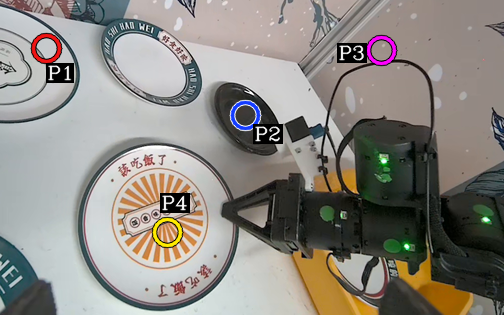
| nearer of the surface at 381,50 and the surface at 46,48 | The surface at 46,48. |
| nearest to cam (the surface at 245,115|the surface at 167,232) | The surface at 167,232. |
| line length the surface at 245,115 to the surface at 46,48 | 35.1 cm. |
